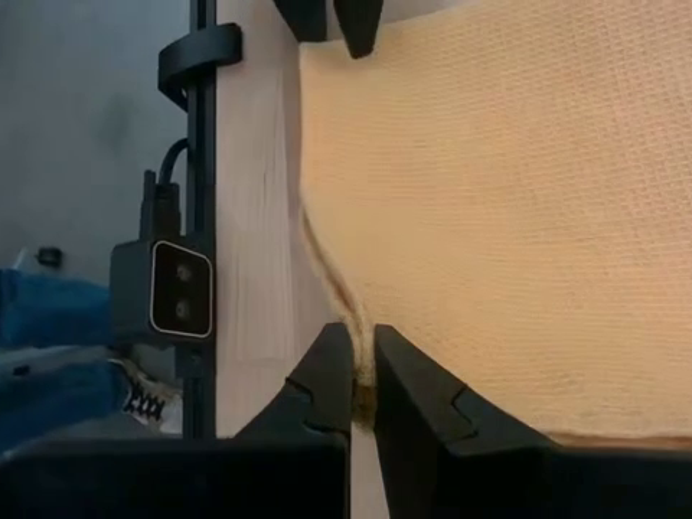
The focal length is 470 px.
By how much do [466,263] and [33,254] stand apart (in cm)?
151.0

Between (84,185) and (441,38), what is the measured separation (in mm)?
1407

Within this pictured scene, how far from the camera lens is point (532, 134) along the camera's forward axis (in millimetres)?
212

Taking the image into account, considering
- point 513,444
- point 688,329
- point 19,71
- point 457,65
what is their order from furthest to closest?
1. point 19,71
2. point 457,65
3. point 688,329
4. point 513,444

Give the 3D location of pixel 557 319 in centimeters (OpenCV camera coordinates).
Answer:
(8.4, 2.4, 19.0)

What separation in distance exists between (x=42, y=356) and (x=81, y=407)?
22.9 cm

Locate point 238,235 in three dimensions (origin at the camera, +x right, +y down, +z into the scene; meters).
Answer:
(-0.060, -0.013, 0.254)

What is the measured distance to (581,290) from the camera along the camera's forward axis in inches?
7.56

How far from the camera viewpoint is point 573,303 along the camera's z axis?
19.1 cm

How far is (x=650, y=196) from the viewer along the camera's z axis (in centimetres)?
19.5

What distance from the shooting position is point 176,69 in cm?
28.6

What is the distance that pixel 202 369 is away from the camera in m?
0.241

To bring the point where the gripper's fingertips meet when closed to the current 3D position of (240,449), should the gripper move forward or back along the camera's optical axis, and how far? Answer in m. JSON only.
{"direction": "back", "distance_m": 0.075}

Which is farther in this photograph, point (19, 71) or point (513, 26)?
point (19, 71)

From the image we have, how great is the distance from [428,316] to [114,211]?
1.315 metres

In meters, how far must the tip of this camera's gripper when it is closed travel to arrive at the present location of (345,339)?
0.017

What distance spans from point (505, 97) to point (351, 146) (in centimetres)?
7.4

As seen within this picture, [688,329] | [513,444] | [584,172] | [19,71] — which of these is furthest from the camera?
[19,71]

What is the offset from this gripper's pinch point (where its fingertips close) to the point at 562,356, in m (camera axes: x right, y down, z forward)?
(0.080, 0.019, 0.077)

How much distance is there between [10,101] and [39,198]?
1.462 ft

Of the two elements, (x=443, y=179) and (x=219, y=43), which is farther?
(x=219, y=43)

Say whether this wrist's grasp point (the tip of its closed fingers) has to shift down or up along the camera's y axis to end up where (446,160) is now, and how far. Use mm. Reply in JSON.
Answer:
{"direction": "up", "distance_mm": 65}

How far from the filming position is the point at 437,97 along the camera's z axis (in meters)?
0.226

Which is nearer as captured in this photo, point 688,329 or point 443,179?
point 688,329

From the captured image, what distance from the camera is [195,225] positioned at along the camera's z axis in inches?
10.39

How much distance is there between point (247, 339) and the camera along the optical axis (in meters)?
0.239

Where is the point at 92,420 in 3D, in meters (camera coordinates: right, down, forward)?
(-0.601, 0.381, 1.065)
